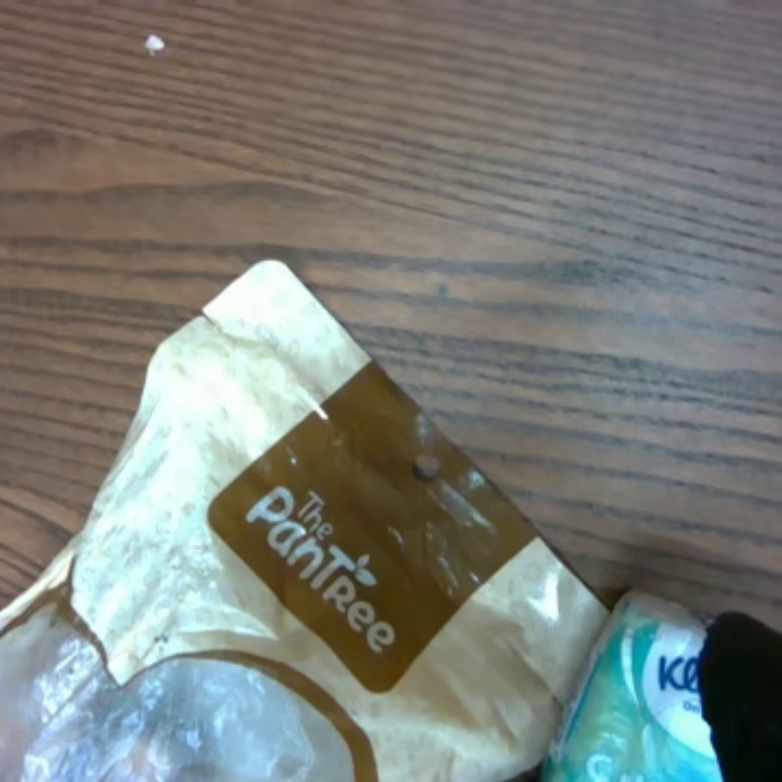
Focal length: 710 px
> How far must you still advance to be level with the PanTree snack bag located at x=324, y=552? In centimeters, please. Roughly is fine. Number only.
8
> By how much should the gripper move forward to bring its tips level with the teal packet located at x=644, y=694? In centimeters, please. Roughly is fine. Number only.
5
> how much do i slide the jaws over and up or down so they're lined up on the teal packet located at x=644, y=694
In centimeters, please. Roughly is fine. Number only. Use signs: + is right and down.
(+7, +7)
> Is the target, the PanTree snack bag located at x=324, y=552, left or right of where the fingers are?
left
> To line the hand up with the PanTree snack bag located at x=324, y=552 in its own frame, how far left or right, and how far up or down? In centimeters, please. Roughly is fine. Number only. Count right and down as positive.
(-1, +5)
